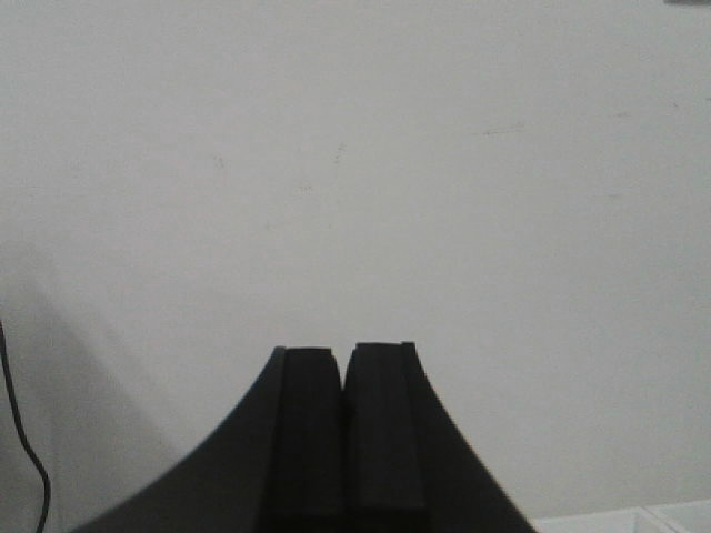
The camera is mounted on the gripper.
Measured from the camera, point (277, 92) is 78 centimetres away.
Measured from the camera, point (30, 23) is 77 centimetres away.
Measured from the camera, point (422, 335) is 79 centimetres away.
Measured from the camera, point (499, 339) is 79 centimetres away.
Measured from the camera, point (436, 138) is 80 centimetres away.
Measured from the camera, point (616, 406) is 80 centimetres away.
